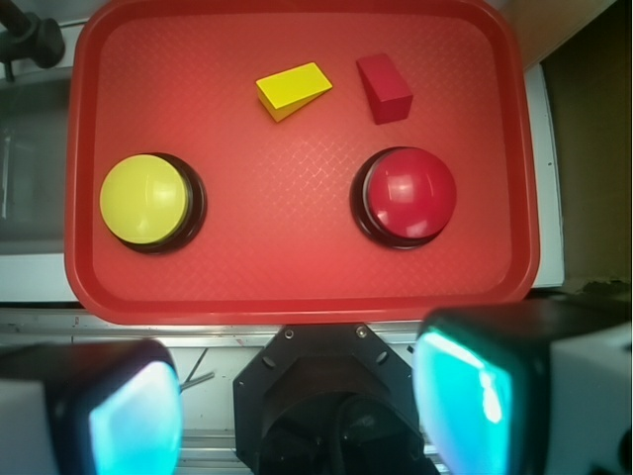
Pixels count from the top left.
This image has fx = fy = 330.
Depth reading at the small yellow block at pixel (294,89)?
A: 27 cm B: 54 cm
A
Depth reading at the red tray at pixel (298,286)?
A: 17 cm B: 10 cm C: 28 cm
C
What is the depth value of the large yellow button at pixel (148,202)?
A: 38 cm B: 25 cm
B
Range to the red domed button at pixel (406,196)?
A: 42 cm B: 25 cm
B
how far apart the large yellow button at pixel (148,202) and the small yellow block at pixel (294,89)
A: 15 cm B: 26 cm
A
